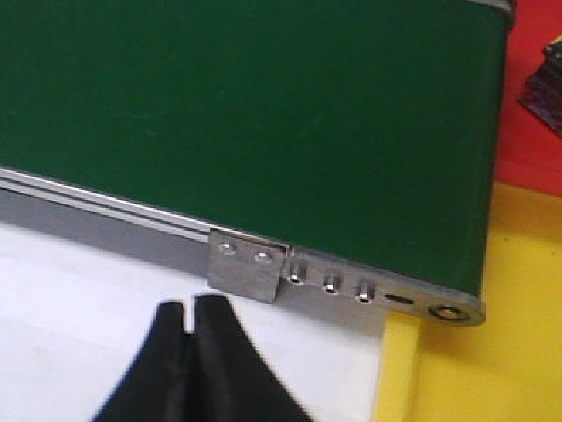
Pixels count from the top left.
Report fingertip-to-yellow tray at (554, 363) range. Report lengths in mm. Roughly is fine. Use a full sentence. Measured from the fingertips, the yellow tray is 272 mm away.
